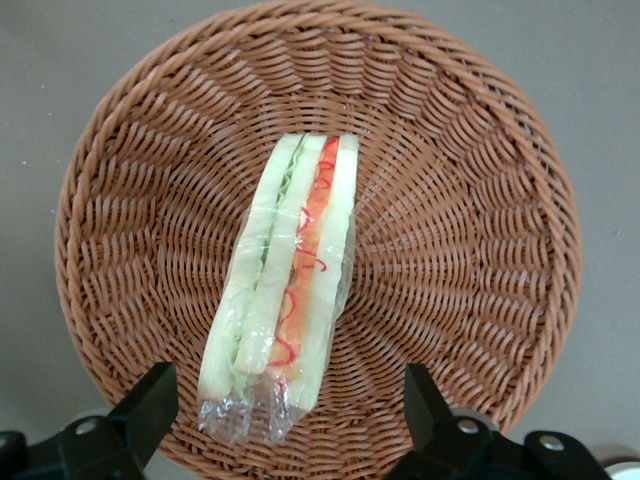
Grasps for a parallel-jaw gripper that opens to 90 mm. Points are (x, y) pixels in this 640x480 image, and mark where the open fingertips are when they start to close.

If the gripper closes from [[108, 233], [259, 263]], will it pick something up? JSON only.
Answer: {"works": false, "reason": "finger_hits_object"}

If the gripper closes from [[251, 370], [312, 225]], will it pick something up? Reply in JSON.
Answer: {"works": false, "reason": "finger_hits_object"}

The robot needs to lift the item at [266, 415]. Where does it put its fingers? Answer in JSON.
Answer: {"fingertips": [[199, 288], [362, 313]]}

